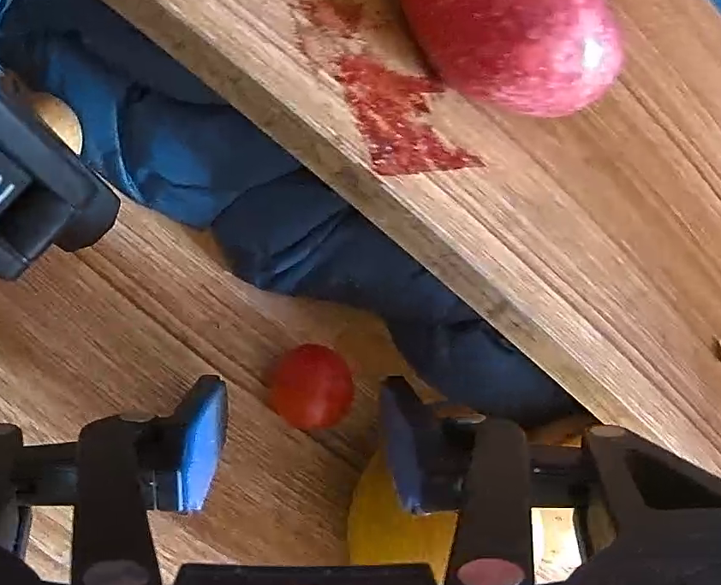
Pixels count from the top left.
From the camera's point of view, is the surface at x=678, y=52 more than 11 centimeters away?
Yes.
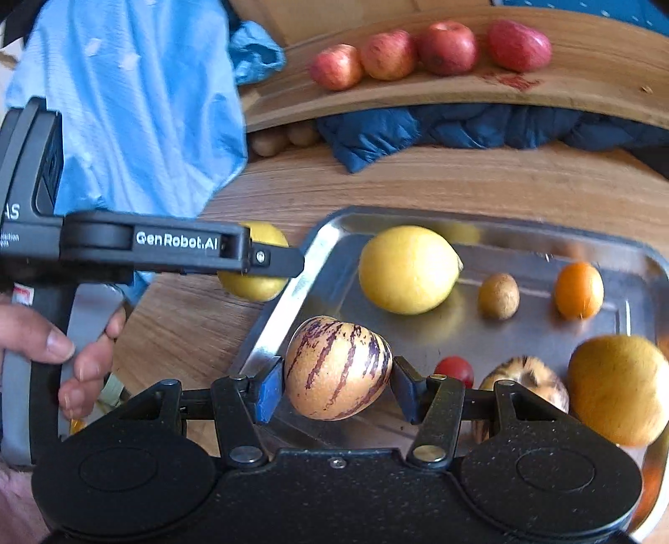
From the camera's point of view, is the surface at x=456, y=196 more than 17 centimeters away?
Yes.
